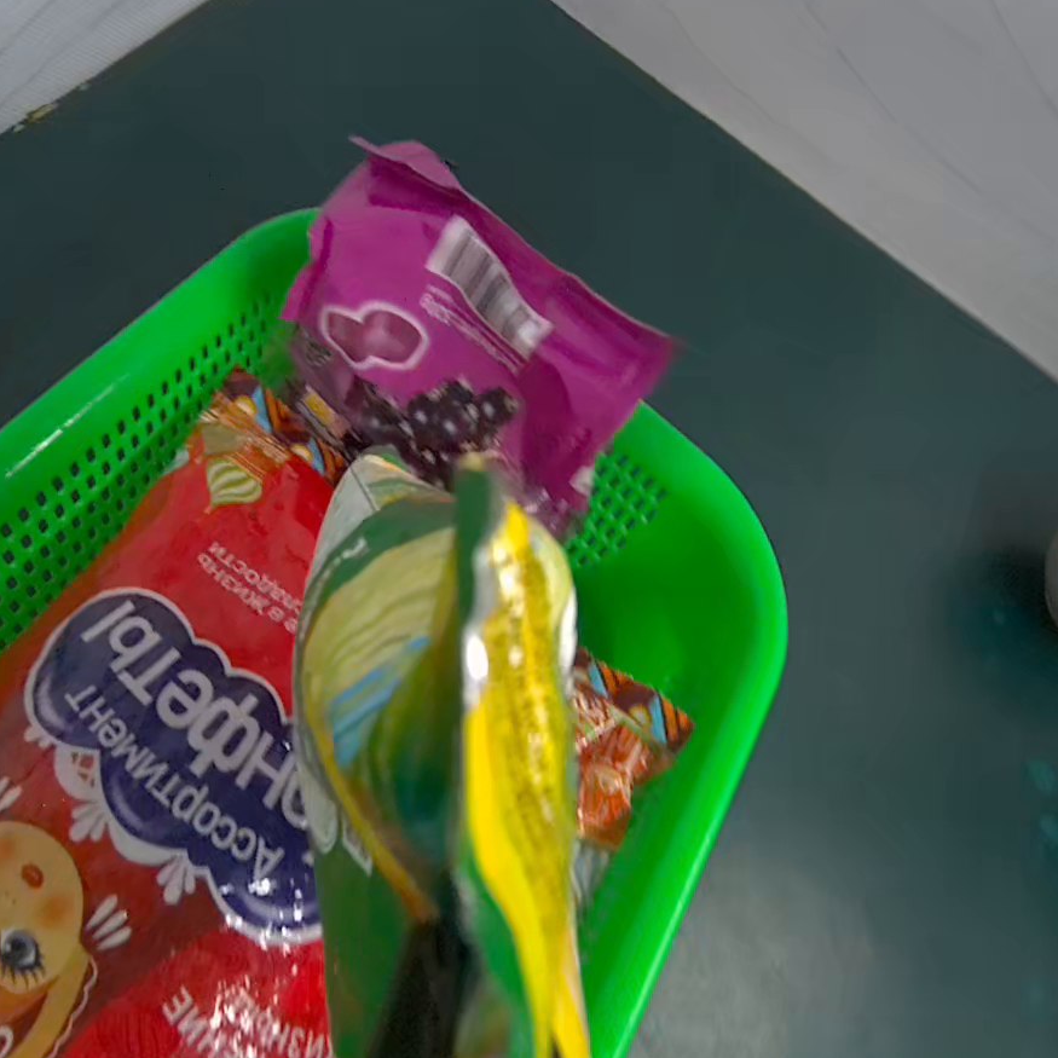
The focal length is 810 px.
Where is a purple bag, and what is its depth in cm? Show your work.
Pixel: (458, 350)
Edges: (310, 247), (620, 426)
Size in the image = sqrt((620 - 310)^2 + (426 - 247)^2) = 358 px
Real size: about 11.9 cm
Depth = focal length * real size / size in the image = 810 * 11.9 / 358 = 26.9 cm
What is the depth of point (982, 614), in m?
0.49
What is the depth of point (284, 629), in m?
0.27
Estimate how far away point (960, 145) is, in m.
0.58
